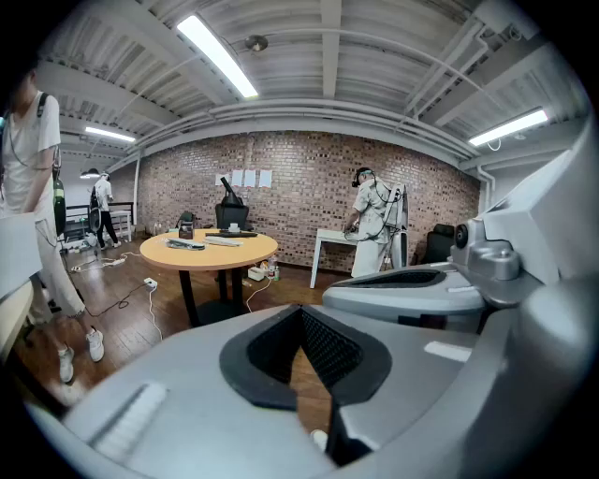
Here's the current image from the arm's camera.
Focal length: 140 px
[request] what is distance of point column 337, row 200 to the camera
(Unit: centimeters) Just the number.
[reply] 222
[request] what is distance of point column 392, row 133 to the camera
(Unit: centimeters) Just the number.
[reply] 184
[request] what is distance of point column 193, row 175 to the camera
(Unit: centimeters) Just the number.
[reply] 248
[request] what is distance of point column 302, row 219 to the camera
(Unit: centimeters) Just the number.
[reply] 235
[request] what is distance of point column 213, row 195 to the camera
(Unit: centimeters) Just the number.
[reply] 249
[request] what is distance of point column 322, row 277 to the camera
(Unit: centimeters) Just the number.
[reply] 228
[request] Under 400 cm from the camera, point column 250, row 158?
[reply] Yes
